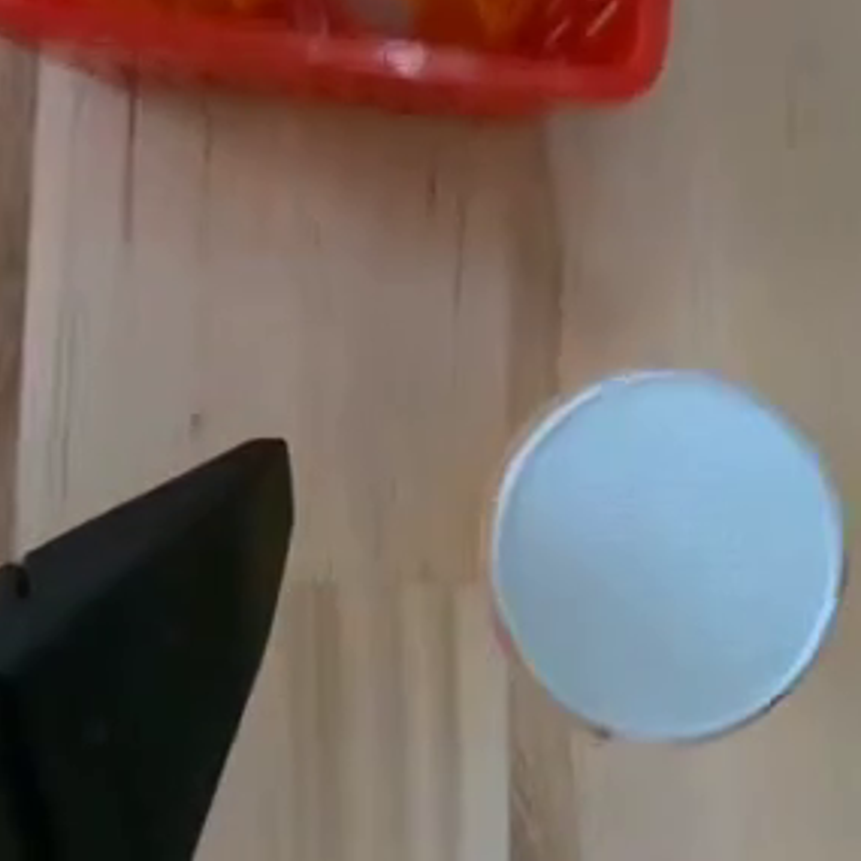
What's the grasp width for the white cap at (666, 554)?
1.7 inches.
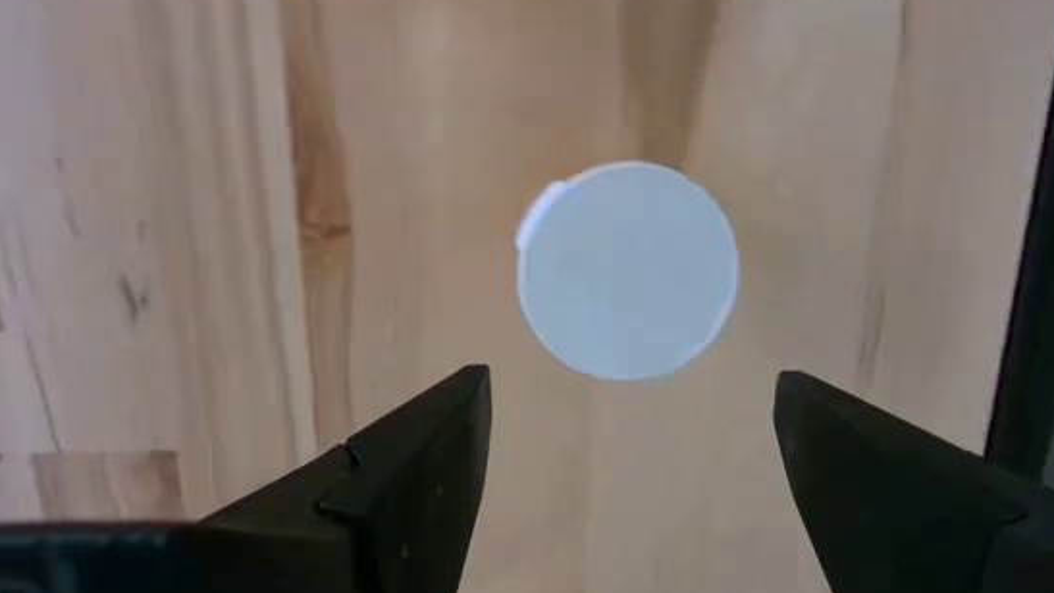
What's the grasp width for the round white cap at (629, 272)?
1.8 inches.
